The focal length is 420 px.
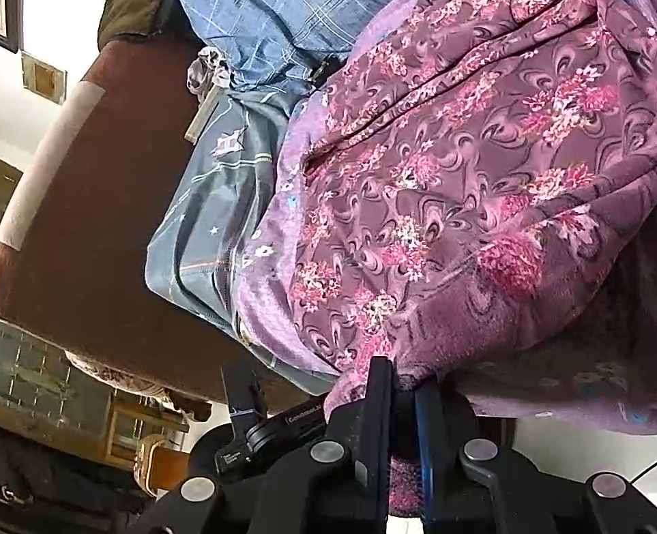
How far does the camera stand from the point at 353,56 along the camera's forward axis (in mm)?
660

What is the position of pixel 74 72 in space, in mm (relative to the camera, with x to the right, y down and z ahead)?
(-1158, -826, 1463)

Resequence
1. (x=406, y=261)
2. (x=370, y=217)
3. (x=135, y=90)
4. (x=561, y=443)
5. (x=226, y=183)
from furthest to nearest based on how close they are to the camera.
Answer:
(x=135, y=90) > (x=226, y=183) > (x=561, y=443) > (x=370, y=217) > (x=406, y=261)

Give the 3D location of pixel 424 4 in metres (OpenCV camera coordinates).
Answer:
(0.118, -0.359, 0.481)

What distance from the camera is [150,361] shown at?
0.867 m

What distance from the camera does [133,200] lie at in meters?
0.890

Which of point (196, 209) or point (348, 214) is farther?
point (196, 209)

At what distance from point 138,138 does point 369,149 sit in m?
0.719

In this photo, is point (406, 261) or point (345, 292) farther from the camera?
point (345, 292)

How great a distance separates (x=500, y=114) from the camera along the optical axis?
265 millimetres

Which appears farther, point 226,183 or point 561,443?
point 226,183

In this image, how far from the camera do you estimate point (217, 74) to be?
0.940 metres

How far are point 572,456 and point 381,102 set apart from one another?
0.608 m

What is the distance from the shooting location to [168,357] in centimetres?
89.3

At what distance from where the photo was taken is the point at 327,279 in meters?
0.419

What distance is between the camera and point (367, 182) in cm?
38.3

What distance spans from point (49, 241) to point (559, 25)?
945 mm

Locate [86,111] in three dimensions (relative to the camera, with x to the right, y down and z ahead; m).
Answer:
(-0.596, -0.360, 0.839)

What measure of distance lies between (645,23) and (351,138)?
0.346m

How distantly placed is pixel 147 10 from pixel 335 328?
100.8 centimetres

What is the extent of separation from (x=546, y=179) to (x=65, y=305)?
0.901 metres

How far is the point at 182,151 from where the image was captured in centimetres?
97.6

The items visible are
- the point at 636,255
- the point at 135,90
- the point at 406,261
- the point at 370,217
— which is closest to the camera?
the point at 636,255
